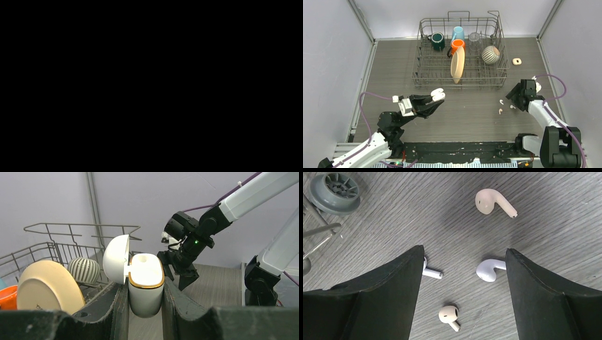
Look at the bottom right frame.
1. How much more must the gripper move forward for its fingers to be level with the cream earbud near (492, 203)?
The cream earbud near (492, 203) is 0.8 inches ahead.
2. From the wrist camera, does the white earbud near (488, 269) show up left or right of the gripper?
Right, that's it.
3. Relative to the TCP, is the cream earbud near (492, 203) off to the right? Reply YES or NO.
YES
